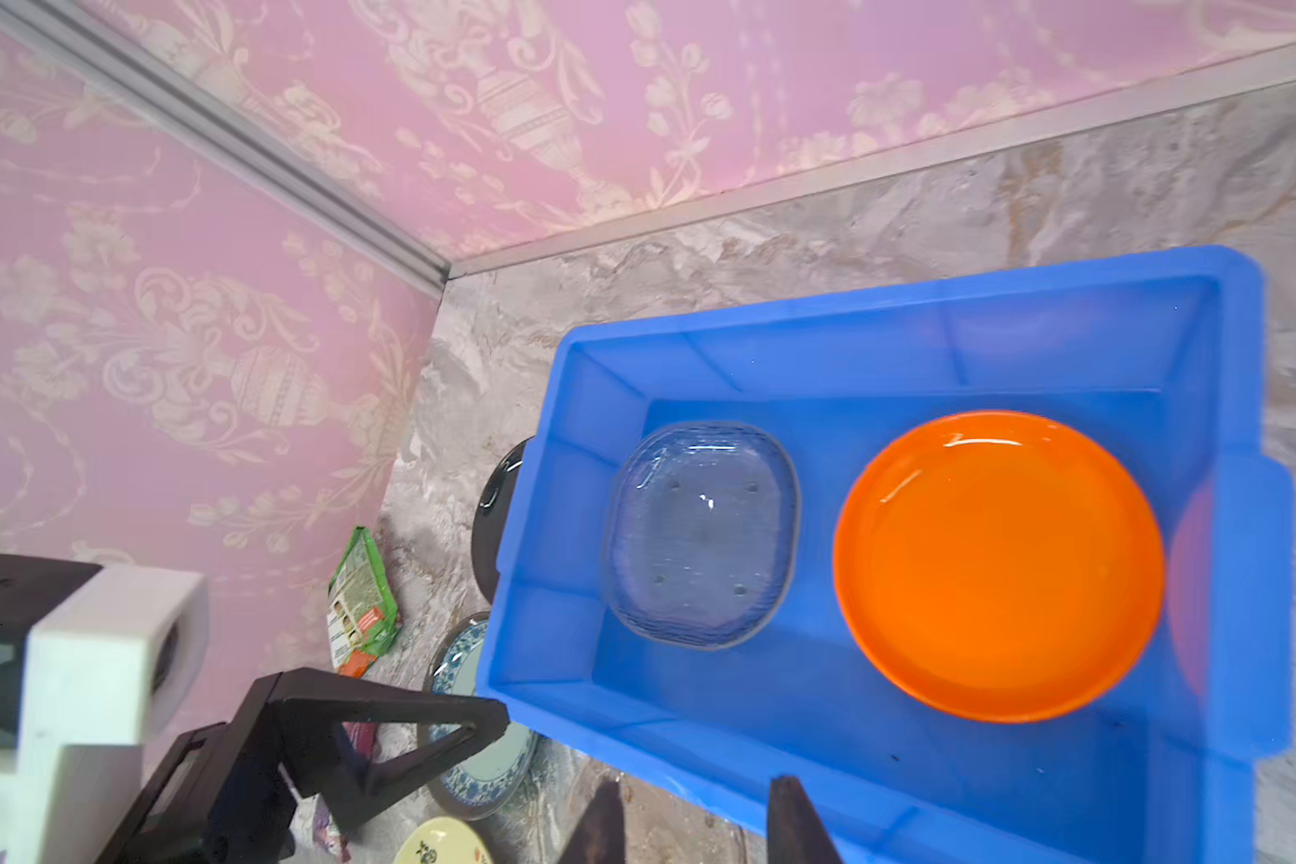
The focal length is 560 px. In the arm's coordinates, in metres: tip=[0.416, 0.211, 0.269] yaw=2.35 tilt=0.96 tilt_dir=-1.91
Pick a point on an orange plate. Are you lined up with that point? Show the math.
Orange plate: pixel (998, 544)
Where the gripper would land, going straight down: (942, 745)
Gap right in the image ≈ 0.044 m
Gap up in the image ≈ 0.091 m
Image right, in the arm's axes = (cos(yaw), sin(yaw)) = (cos(2.35), sin(2.35)) = (-0.703, 0.711)
Image up, in the arm's axes = (-sin(yaw), cos(yaw)) = (-0.711, -0.703)
Move = gap right × image right + gap up × image up = 0.044 × (-0.703, 0.711) + 0.091 × (-0.711, -0.703) = (-0.096, -0.033) m
Goal = tip + move = (0.416, 0.211) + (-0.096, -0.033) = (0.320, 0.178) m
Distance to move = √((-0.096)² + (-0.033)²) = 0.102 m
Lined up (within 0.02 m)? 0.102 ≥ 0.02, so no
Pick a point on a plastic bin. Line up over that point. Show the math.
Plastic bin: pixel (1065, 833)
Where the gripper would land, going straight down: (942, 745)
Gap right in the image ≈ 0.049 m
Gap up in the image ≈ -0.034 m
Image right, in the arm's axes = (cos(yaw), sin(yaw)) = (cos(2.35), sin(2.35)) = (-0.703, 0.711)
Image up, in the arm's axes = (-sin(yaw), cos(yaw)) = (-0.711, -0.703)
Move = gap right × image right + gap up × image up = 0.049 × (-0.703, 0.711) + (-0.034) × (-0.711, -0.703) = (-0.010, 0.059) m
Goal = tip + move = (0.416, 0.211) + (-0.010, 0.059) = (0.406, 0.270) m
Distance to move = √((-0.010)² + 0.059²) = 0.060 m
Lined up before the move (within 0.02 m)? 0.060 ≥ 0.02, so no
